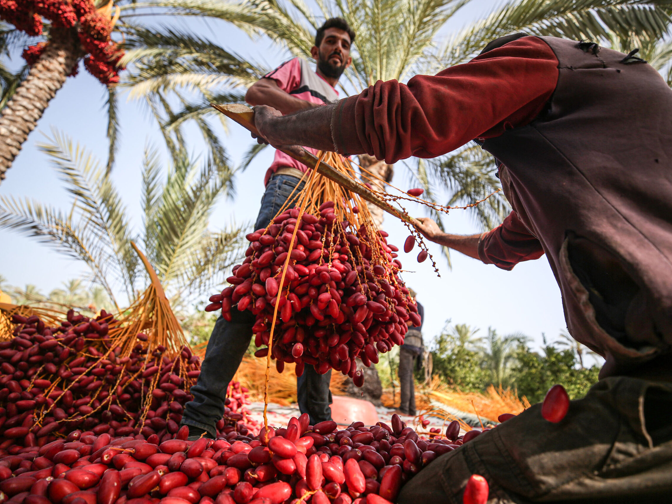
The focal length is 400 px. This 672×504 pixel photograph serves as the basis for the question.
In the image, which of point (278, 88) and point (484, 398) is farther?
point (484, 398)

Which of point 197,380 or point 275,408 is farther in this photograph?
point 275,408

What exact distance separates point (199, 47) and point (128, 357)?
515 centimetres

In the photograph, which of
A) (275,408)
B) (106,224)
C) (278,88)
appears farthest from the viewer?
(106,224)

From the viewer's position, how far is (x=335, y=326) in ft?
4.17

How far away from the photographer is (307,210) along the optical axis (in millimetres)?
1538

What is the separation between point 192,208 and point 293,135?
4870 millimetres

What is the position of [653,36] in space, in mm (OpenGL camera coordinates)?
(3294, 2233, -4190)

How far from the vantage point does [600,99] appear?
950 mm

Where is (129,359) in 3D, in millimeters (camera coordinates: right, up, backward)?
(-1008, -525, -1959)

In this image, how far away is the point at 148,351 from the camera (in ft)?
6.46

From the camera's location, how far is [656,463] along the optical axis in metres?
0.69

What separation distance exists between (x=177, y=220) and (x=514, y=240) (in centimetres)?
498

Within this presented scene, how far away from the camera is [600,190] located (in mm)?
859

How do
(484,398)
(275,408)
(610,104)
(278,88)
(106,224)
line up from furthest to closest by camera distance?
1. (484,398)
2. (106,224)
3. (275,408)
4. (278,88)
5. (610,104)

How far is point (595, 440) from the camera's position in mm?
716

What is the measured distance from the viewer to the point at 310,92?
196 centimetres

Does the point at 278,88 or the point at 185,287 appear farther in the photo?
the point at 185,287

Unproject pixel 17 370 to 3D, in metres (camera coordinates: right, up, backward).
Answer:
(-1.39, -0.52, -1.75)

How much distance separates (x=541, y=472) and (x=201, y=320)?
901 centimetres

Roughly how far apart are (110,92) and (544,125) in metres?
8.29

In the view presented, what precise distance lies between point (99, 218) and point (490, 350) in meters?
13.6

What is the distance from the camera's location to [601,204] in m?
0.84
